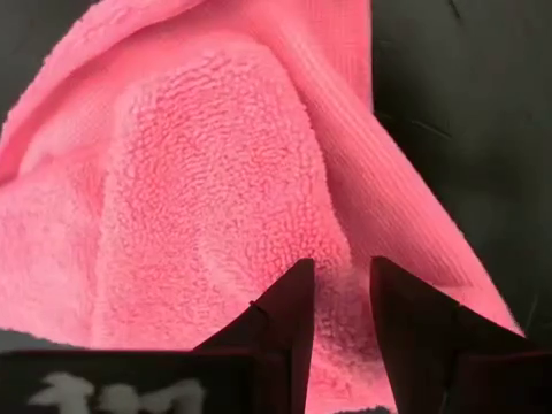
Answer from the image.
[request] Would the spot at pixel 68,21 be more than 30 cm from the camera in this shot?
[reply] No.
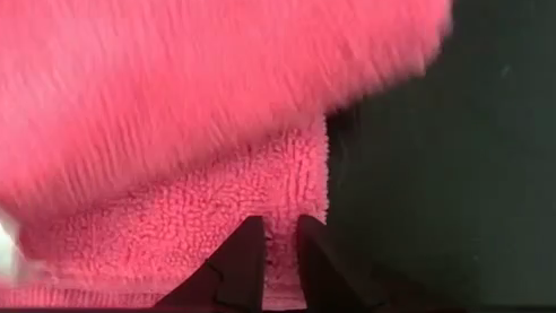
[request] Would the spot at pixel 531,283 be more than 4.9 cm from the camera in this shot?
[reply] Yes.
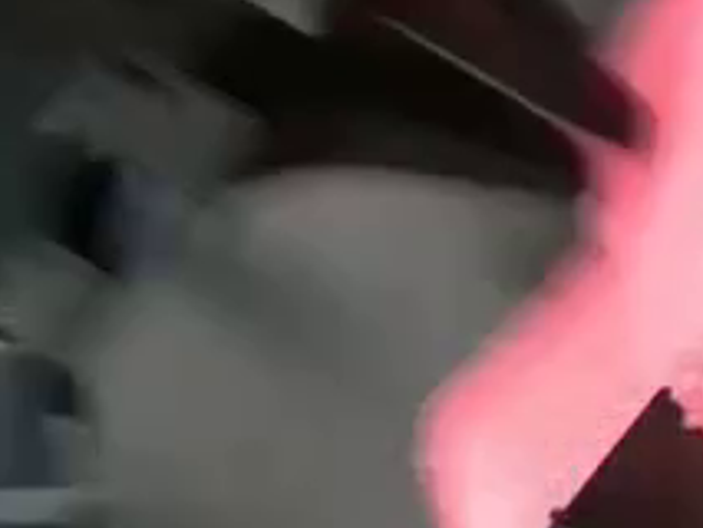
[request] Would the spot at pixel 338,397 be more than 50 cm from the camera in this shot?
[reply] No.
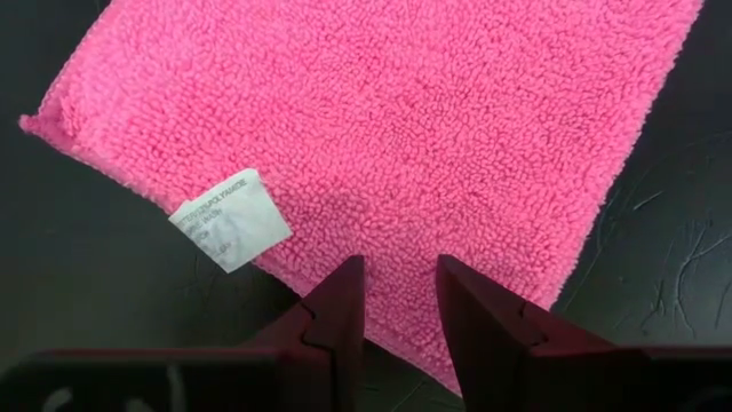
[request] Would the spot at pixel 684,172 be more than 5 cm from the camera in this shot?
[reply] Yes.
